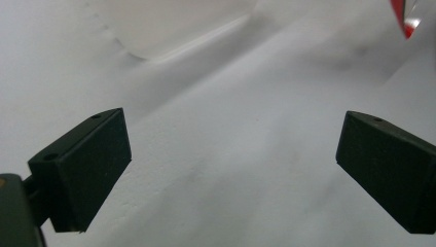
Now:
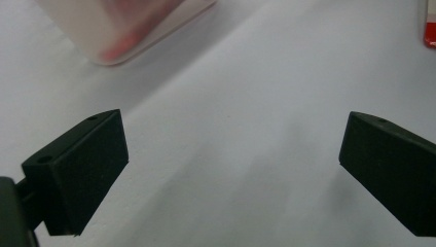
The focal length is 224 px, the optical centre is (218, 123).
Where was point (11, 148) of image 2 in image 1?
[49, 125]
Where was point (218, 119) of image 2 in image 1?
[248, 122]
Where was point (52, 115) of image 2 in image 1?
[89, 99]
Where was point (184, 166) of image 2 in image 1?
[214, 161]
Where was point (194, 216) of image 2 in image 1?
[221, 209]
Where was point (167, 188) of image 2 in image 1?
[196, 180]
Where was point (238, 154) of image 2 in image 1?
[265, 156]
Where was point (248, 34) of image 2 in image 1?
[279, 47]
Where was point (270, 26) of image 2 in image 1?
[301, 42]
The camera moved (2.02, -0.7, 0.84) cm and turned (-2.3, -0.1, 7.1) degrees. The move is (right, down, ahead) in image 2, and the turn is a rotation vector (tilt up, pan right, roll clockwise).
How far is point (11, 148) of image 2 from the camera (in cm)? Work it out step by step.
Match in image 1: (49, 125)
Lens distortion: small
With the camera's turn undone = (49, 125) rotated by (2.3, 0.1, -7.1) degrees = (51, 137)
Disparity in x = 51 - 11 = 40 px
Pixels from centre = 51 - 218 = -167 px
Depth = (focal length · move right - pixels from centre · move ahead) / disparity = (224 · 2.02 - (-167) · 0.84) / 40 = (452.48 - (-140.28)) / 40 = 592.76 / 40 = 14.8 cm
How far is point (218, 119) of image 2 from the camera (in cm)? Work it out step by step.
Match in image 1: (248, 122)
Lens distortion: small
With the camera's turn undone = (248, 122) rotated by (2.3, 0.1, -7.1) degrees = (248, 109)
Disparity in x = 248 - 218 = 30 px
Pixels from centre = 248 - 218 = 30 px
Depth = (focal length · move right - pixels from centre · move ahead) / disparity = (224 · 2.02 - 30 · 0.84) / 30 = (452.48 - 25.2) / 30 = 427.28 / 30 = 14.2 cm
